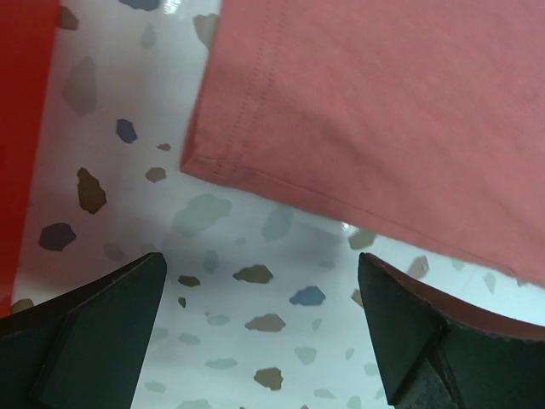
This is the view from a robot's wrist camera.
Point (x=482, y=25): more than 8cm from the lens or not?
yes
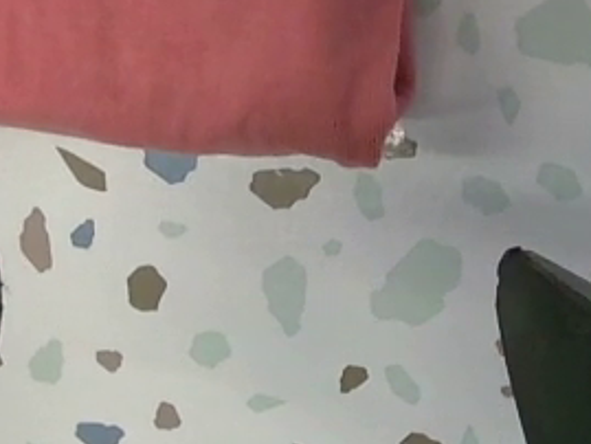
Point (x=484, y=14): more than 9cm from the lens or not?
yes
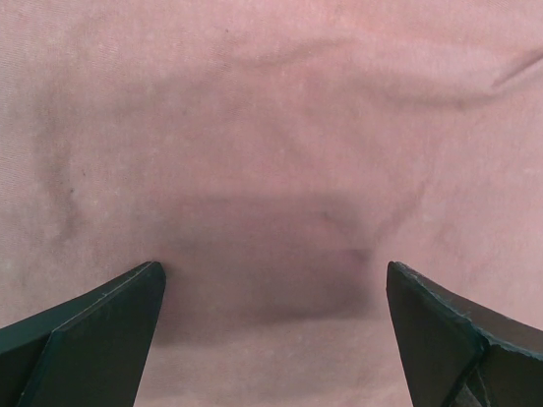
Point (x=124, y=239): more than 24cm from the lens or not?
no
